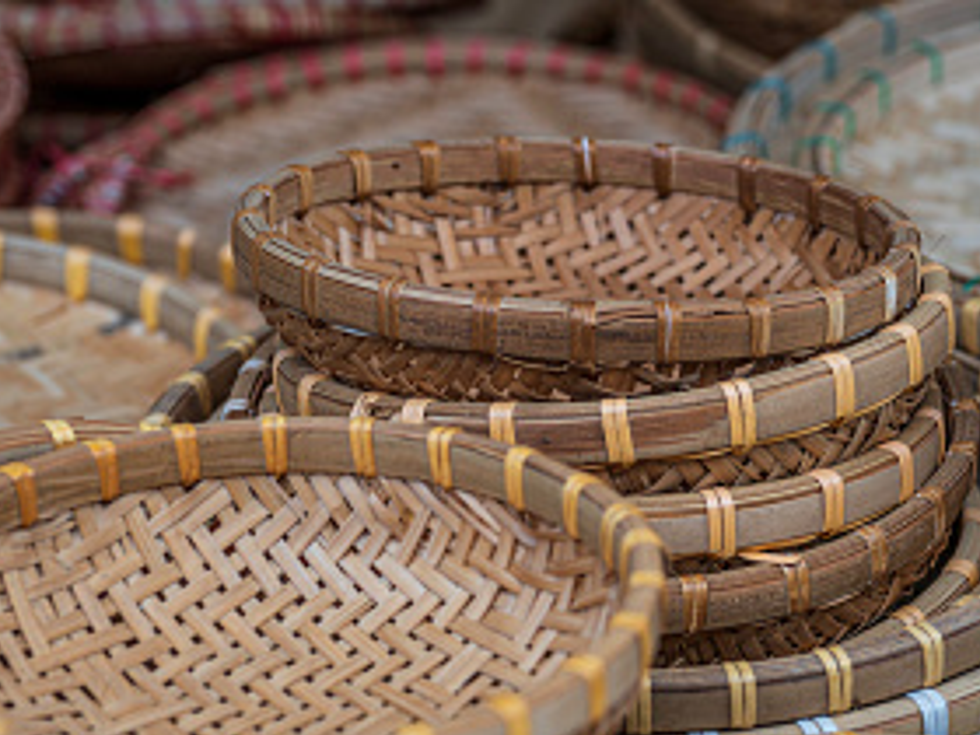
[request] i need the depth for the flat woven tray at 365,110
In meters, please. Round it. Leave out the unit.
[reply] 1.74
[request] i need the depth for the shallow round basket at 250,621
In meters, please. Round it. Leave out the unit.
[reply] 1.09
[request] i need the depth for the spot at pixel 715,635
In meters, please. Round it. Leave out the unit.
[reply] 1.13
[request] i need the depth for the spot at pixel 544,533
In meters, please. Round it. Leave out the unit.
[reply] 1.06
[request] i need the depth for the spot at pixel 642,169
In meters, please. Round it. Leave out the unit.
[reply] 1.29
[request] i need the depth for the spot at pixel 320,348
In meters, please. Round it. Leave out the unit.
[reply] 1.13
